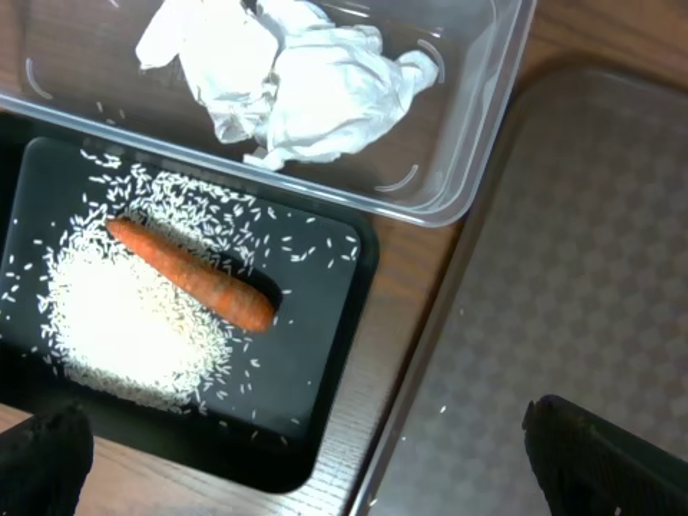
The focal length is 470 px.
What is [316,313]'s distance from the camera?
1.055ft

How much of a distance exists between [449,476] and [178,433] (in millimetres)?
193

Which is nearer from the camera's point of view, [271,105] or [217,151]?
[271,105]

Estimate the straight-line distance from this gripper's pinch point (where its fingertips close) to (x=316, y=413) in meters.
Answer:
0.243

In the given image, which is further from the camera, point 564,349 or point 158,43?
point 564,349

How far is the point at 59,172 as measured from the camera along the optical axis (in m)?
0.314

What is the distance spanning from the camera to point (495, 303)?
1.049ft

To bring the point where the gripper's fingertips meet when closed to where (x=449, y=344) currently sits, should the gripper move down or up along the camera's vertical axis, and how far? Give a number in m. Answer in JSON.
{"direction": "down", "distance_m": 0.025}

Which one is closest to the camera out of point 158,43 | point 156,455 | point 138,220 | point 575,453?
point 575,453

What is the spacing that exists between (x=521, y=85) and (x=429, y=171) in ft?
0.262

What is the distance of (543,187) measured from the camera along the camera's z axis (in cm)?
31.3

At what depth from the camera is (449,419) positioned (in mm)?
327

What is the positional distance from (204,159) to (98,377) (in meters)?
0.188

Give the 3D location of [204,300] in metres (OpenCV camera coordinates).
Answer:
(-0.092, 0.028, 0.298)

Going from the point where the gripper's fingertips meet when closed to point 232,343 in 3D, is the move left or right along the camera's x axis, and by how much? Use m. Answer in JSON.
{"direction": "left", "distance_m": 0.070}

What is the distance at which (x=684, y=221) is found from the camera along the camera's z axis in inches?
12.36

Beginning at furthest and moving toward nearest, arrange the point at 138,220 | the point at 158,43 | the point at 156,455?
the point at 138,220 → the point at 156,455 → the point at 158,43

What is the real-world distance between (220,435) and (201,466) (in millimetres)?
33

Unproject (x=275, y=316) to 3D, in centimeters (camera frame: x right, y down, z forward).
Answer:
(-4.8, 4.0, 32.1)

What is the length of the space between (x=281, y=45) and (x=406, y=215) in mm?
141

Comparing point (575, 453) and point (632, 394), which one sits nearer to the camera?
point (575, 453)

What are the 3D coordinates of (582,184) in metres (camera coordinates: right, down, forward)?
(0.153, -0.048, 0.313)

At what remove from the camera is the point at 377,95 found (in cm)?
28.5

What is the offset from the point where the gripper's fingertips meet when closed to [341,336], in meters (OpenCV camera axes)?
(0.007, 0.019, 0.224)

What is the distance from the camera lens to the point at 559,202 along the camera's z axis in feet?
1.030

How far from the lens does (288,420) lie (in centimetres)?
32.9

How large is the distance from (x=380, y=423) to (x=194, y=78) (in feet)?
0.860
